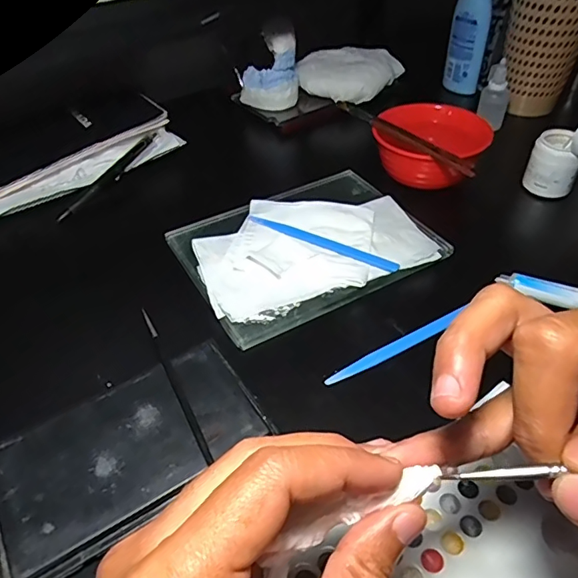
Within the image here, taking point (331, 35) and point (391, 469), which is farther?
point (331, 35)

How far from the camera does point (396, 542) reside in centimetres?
16.1

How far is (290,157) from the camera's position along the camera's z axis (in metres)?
0.64

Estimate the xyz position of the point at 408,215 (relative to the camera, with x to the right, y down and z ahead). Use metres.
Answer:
(0.104, -0.064, 0.431)

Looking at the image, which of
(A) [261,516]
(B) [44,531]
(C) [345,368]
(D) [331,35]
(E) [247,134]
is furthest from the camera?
(D) [331,35]

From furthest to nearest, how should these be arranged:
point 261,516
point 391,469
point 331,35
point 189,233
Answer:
point 331,35 > point 189,233 > point 391,469 > point 261,516

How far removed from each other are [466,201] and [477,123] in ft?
0.46

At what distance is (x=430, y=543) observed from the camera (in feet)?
0.80

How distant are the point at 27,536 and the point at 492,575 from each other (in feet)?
0.75

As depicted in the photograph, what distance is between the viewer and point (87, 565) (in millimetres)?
246

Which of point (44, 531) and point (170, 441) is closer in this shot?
point (44, 531)

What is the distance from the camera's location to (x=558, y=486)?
15.1cm

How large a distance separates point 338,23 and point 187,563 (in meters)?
0.78

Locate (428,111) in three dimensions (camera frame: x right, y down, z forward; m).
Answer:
(0.141, -0.179, 0.498)

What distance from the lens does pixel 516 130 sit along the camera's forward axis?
60.5cm

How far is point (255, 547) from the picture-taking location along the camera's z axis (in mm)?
133

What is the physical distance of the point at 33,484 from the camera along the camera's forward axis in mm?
267

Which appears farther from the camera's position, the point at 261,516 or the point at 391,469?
the point at 391,469

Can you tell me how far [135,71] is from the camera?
0.58m

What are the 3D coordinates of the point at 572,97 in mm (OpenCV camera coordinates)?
(356, -241, 619)

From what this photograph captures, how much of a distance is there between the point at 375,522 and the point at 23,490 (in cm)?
20.2

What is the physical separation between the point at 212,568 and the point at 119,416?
0.618 feet

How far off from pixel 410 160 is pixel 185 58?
0.32 metres
